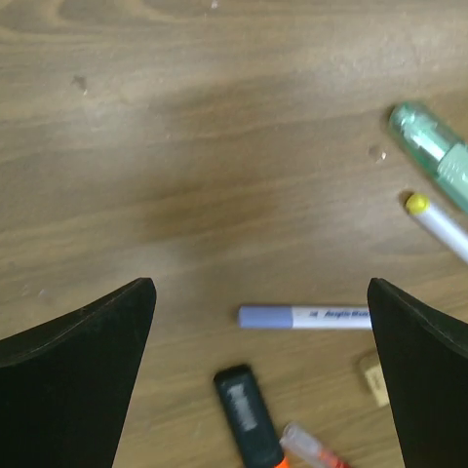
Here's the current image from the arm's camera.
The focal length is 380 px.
Question: Compare the blue cap @ (253, 316) and the yellow-capped marker @ (422, 210): which is nearer the fingertips?
Answer: blue cap

